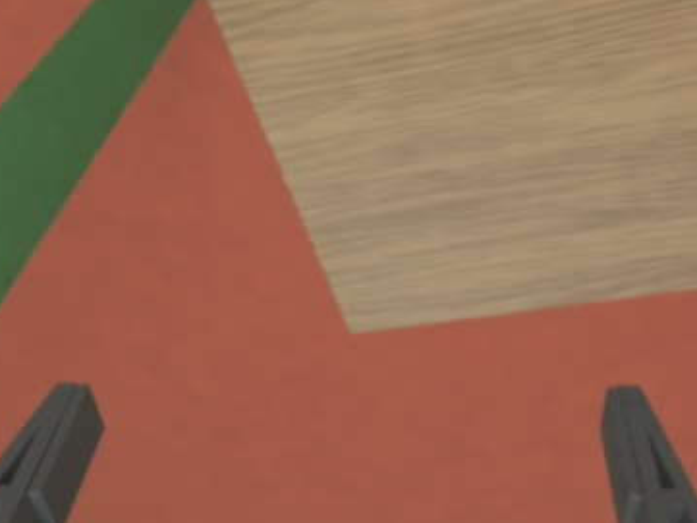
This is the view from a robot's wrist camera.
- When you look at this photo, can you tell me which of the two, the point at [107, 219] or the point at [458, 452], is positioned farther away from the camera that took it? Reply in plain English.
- Out of the point at [107, 219] and the point at [458, 452], the one further from the camera is the point at [458, 452].
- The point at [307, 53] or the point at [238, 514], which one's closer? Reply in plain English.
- For the point at [238, 514] versus the point at [307, 53], closer to the camera is the point at [307, 53].
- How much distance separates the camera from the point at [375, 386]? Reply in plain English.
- From the lens, the point at [375, 386] is about 1.76 m away.
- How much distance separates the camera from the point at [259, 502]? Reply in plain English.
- The depth at the point at [259, 502] is 2.10 m.
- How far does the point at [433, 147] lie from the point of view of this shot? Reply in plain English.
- In this image, the depth of the point at [433, 147] is roughly 0.46 m.
